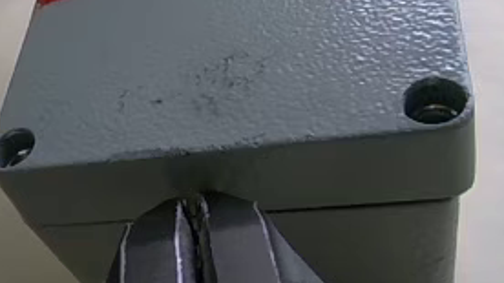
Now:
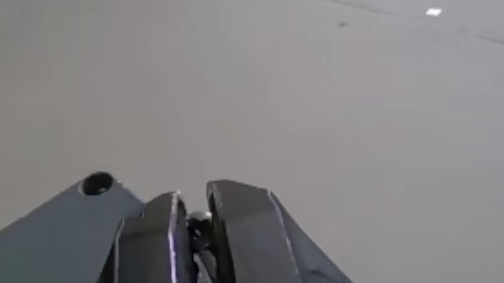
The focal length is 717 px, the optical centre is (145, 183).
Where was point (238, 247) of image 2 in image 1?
on the gripper
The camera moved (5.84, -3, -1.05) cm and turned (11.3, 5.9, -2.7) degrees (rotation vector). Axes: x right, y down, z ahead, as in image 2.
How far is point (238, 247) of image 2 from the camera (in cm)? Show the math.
In image 1: it moves with the camera, so can't triangulate
Depth by eye ~ 7.5 cm
